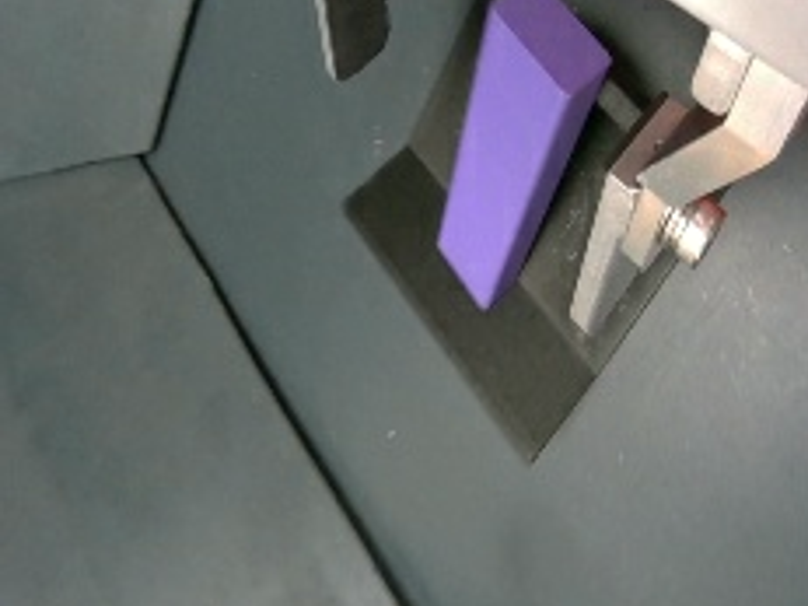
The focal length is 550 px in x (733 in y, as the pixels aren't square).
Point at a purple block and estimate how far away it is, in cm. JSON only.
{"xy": [540, 71], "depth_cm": 15.1}
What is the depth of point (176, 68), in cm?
36.8
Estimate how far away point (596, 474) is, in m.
0.24
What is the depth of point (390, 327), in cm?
29.0
